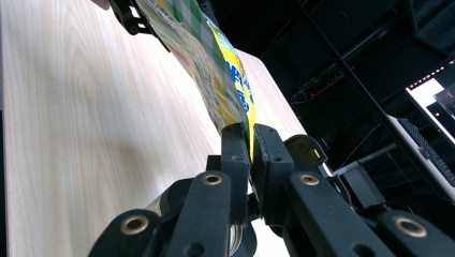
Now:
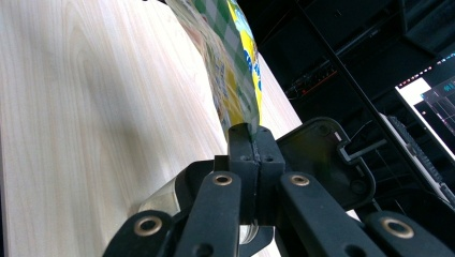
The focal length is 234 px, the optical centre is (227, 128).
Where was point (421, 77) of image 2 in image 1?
[433, 78]
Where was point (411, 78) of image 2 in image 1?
[422, 79]
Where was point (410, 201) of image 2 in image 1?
[423, 207]
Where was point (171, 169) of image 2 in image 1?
[165, 183]
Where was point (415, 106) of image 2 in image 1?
[428, 108]
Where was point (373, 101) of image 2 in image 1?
[384, 103]
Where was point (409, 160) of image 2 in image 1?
[420, 164]
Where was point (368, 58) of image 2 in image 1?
[377, 59]
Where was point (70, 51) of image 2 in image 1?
[71, 74]
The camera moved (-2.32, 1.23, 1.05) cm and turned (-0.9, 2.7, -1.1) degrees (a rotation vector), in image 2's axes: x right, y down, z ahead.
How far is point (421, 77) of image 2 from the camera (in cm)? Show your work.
Same point in image 1: (433, 78)
Lens distortion: small
Corrected for the turn = (433, 78) rotated by (0.9, -2.7, 1.1) degrees = (416, 80)
Disparity in x = 416 - 421 = -5 px, too small to triangulate
Depth by eye ≈ 139.6 cm
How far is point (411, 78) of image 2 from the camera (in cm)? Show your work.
Same point in image 1: (422, 79)
Lens distortion: small
Corrected for the turn = (422, 79) rotated by (0.9, -2.7, 1.1) degrees = (405, 81)
Disparity in x = 405 - 411 = -6 px, too small to triangulate
Depth by eye ≈ 142.2 cm
